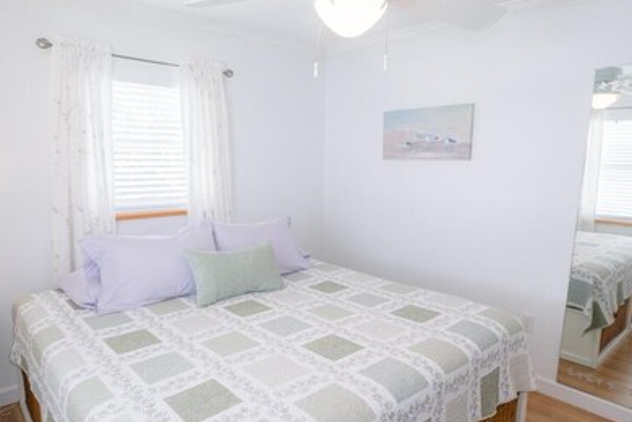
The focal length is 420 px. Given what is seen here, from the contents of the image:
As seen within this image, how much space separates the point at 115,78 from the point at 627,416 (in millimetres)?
3676

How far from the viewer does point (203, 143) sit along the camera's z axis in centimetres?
308

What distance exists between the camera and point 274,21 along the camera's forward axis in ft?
10.2

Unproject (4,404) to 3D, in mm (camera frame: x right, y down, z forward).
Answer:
(-1877, 1166, 2427)

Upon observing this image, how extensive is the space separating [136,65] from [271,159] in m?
1.25

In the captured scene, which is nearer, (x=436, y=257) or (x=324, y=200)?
(x=436, y=257)

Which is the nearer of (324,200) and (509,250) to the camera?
(509,250)

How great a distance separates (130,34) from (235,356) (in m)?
2.22

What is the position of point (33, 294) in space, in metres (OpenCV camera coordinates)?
(-1.59, 0.47, 2.31)

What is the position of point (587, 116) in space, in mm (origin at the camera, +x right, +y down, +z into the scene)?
(1541, -533, 2472)

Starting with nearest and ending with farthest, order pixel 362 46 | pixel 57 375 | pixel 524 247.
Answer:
pixel 57 375
pixel 524 247
pixel 362 46

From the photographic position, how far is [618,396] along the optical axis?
8.10ft

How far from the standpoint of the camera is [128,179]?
2828 millimetres

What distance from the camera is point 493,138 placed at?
2.85m

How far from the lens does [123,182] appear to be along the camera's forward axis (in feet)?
9.22

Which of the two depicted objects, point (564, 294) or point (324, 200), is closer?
point (564, 294)

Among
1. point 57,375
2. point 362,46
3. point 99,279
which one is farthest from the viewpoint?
point 362,46

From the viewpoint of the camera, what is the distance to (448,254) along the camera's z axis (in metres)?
3.15

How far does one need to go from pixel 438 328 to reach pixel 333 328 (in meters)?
0.49

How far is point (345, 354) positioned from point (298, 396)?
36 centimetres

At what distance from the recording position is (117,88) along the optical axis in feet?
8.99

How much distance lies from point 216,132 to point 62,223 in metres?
1.20

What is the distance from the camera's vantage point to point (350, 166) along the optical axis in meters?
3.80
